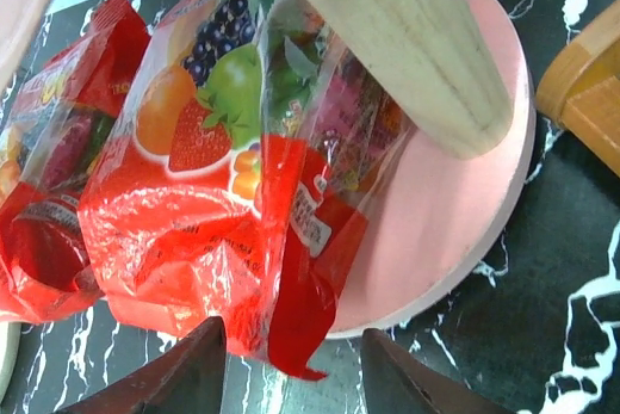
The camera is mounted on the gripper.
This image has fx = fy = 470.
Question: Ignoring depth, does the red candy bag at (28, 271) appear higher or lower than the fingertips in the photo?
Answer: higher

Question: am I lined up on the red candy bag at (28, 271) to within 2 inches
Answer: no

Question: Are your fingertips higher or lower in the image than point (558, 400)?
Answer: higher

